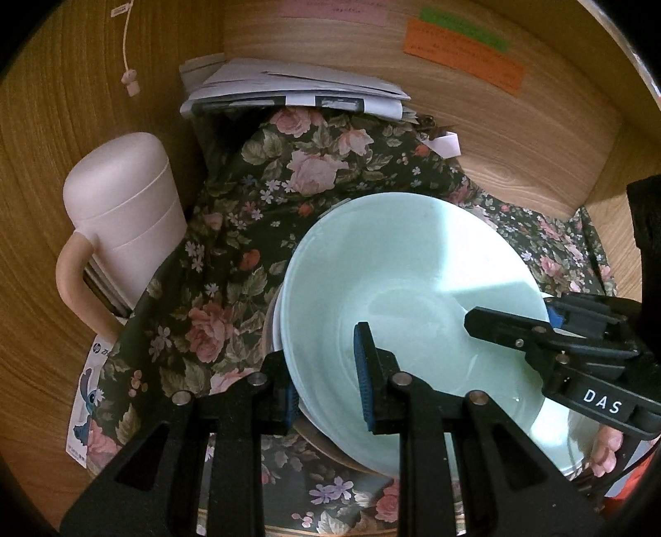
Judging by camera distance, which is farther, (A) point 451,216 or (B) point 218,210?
(B) point 218,210

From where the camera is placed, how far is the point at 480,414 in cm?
5.5

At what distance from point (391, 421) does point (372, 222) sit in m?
0.099

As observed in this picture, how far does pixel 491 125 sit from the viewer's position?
311 mm

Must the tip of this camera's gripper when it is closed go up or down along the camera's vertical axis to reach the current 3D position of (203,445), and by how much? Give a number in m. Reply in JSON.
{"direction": "down", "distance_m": 0.022}

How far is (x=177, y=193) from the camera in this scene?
0.502ft

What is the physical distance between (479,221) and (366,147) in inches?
6.04

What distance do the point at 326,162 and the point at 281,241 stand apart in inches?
3.63

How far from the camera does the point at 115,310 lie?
16.3 centimetres

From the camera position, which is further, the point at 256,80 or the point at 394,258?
the point at 256,80

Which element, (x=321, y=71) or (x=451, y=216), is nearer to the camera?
(x=451, y=216)

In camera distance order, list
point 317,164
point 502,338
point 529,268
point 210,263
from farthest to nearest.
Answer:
point 529,268, point 317,164, point 210,263, point 502,338

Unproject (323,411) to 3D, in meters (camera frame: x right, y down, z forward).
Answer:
(-0.003, 0.051, 0.078)

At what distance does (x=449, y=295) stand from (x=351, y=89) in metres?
0.195

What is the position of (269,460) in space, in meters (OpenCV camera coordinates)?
(-0.039, 0.124, 0.123)

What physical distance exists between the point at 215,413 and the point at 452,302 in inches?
5.52

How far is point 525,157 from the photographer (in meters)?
0.337

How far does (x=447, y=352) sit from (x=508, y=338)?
39 millimetres

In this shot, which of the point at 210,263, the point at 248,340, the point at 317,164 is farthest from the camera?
the point at 317,164

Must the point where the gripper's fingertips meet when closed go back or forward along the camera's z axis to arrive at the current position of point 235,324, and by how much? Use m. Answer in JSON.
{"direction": "forward", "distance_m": 0.057}

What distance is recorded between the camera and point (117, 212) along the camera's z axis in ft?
0.333

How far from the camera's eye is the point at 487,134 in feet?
1.066

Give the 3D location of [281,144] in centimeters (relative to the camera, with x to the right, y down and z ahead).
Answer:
(-4.8, -11.7, 22.1)

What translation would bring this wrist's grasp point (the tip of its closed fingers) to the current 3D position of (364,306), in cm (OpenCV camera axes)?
(1.9, -1.2, 0.8)

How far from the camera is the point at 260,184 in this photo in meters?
0.251

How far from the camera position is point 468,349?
0.131 m

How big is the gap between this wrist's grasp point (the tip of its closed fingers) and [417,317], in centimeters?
5.2
